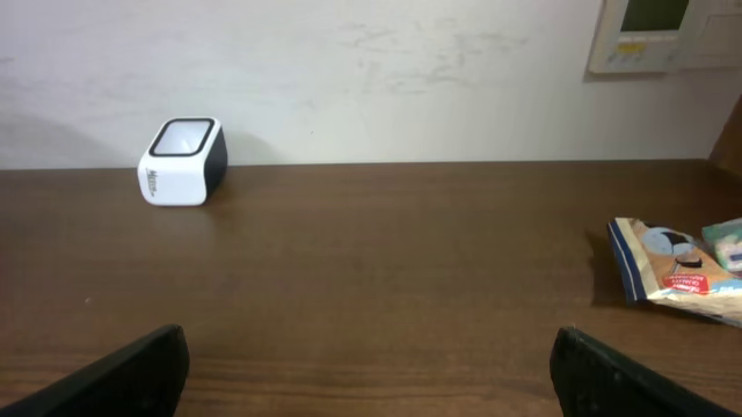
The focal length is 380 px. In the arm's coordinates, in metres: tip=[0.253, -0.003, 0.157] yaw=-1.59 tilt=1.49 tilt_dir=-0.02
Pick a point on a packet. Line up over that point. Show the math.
Packet: at (674, 277)
Spot straight below the gripper: below the picture
Offset right in the picture ≈ 0.240 m
Offset up in the picture ≈ 0.166 m
Picture right, in the arm's axes = (cos(yaw), sin(yaw)) = (cos(-1.59), sin(-1.59)) = (-0.019, -1.000)
Picture up, in the arm's axes = (-sin(yaw), cos(yaw)) = (1.000, -0.019)
Move = offset right × picture right + offset up × picture up = 0.240 × (-0.019, -1.000) + 0.166 × (1.000, -0.019) = (0.161, -0.243) m
Target = tip + move = (0.253, -0.003) + (0.161, -0.243) = (0.414, -0.246) m
Length of the move = √(0.161² + (-0.243)²) = 0.291 m
Lined up before moving (within 0.02 m)? 0.291 ≥ 0.02, so no
